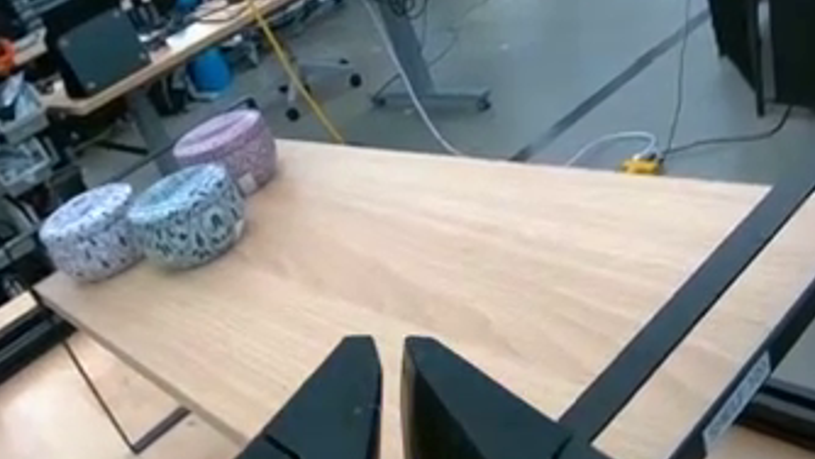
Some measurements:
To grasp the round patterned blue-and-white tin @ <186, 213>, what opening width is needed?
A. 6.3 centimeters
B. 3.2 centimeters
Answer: A
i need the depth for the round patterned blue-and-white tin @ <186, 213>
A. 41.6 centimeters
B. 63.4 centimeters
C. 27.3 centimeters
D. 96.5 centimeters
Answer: A
